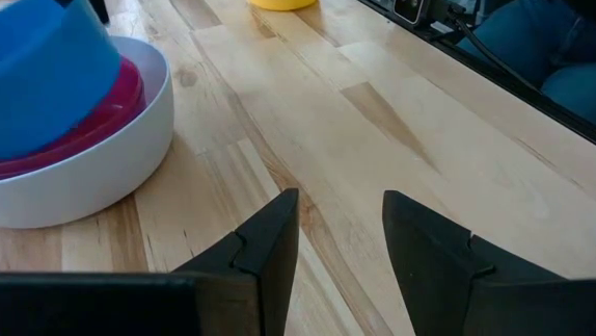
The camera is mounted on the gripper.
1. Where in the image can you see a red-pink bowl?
(x=103, y=118)
